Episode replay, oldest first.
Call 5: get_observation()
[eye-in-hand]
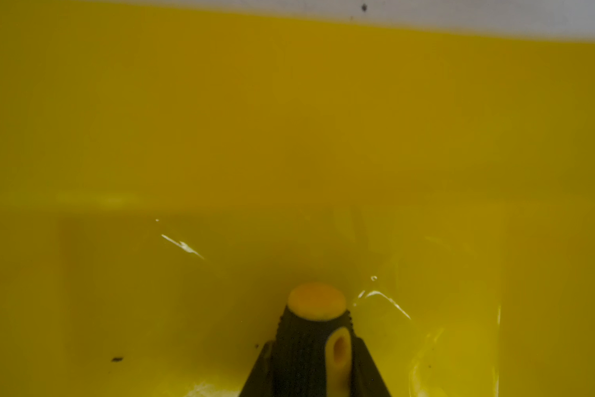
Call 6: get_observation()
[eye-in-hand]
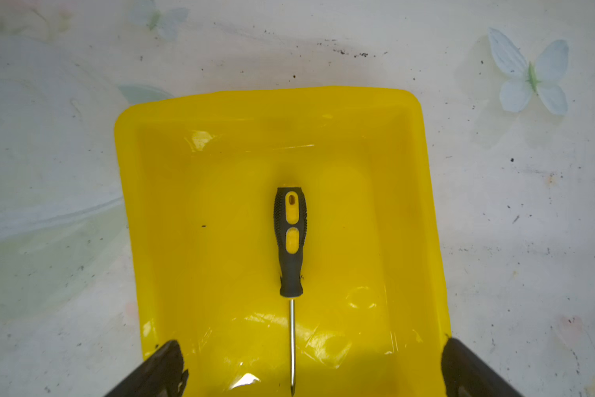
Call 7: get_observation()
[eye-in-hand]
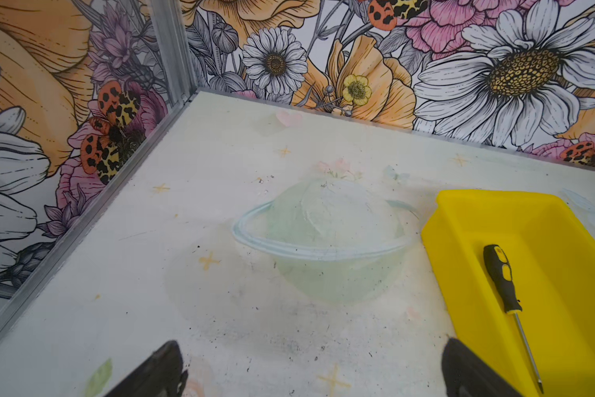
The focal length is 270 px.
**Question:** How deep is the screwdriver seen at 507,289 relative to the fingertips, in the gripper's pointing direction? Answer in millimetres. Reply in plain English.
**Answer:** Approx. 181 millimeters.

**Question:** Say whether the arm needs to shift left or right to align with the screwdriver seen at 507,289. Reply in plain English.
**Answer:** Right!

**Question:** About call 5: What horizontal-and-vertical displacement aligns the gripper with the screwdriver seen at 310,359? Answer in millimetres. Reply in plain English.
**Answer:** The offset is 1 millimeter left and 18 millimeters up.

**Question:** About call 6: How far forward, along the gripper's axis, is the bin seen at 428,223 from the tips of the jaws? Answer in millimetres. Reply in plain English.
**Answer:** About 86 millimeters along the axis.

